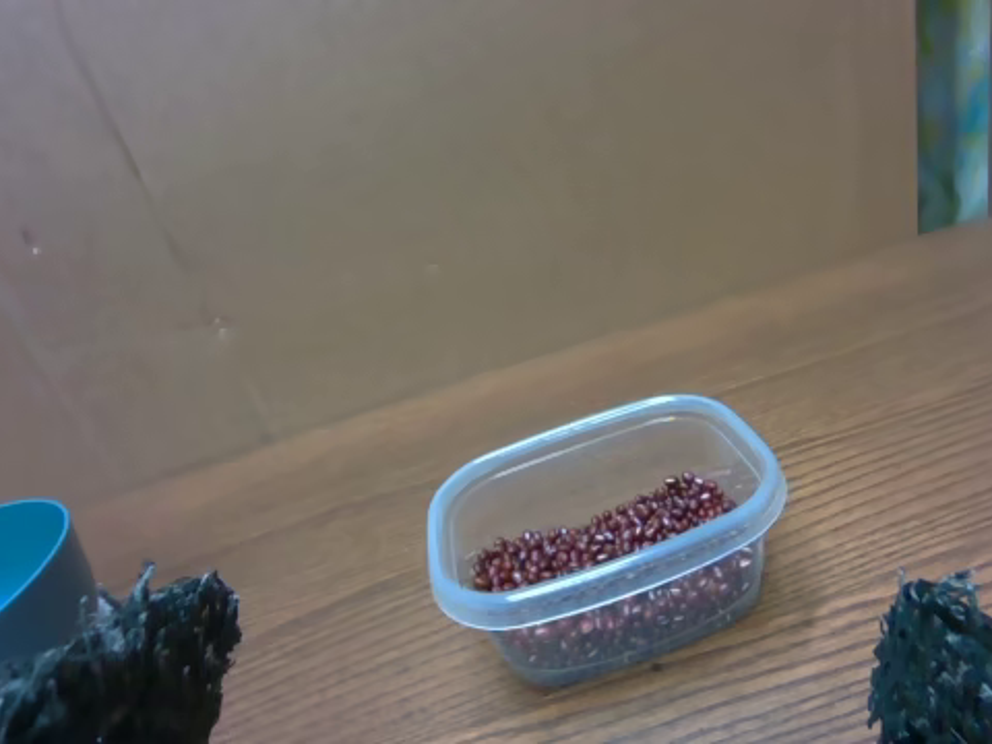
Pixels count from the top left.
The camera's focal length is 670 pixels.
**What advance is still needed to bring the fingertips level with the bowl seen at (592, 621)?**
About 13.5 cm.

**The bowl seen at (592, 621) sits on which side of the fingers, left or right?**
Right.

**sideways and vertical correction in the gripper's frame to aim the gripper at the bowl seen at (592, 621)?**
Right by 1.0 cm, down by 13.7 cm.

